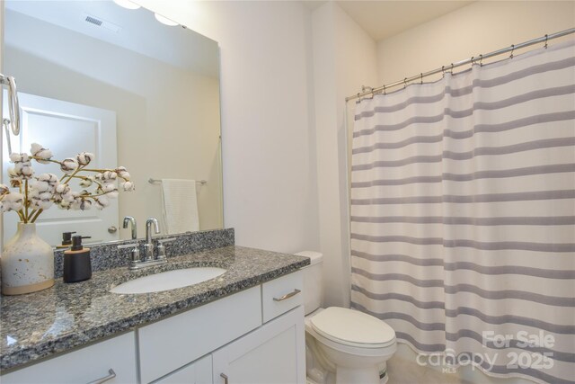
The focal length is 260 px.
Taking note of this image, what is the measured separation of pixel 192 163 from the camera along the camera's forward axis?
135 cm

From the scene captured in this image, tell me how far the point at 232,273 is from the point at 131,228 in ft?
1.74

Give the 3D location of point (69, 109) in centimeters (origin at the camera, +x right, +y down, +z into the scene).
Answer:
(-83, -32, 100)

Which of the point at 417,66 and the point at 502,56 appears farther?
the point at 417,66

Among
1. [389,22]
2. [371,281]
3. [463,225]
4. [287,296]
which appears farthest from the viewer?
[389,22]

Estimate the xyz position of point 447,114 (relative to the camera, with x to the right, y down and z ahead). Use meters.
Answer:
(0.95, -0.46, 1.54)

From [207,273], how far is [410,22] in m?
2.58

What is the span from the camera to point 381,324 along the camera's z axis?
1462mm

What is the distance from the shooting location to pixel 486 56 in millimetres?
1423

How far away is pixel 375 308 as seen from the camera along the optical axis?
6.02ft

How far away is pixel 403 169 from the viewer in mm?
1729

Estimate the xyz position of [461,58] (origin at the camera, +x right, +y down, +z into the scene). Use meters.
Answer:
(1.42, -1.09, 2.13)

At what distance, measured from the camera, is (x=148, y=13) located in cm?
122

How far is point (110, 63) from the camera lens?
1110 mm

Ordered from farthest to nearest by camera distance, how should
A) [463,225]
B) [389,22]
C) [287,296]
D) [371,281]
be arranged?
1. [389,22]
2. [371,281]
3. [463,225]
4. [287,296]

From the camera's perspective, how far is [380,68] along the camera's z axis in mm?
2553

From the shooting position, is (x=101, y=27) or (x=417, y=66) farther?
(x=417, y=66)

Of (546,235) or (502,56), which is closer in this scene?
(546,235)

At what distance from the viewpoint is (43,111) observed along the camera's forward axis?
0.94 meters

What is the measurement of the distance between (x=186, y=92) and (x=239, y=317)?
1.11 meters

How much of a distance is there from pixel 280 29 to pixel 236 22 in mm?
394

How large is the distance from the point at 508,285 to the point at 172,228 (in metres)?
1.72

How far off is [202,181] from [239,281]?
28.5 inches
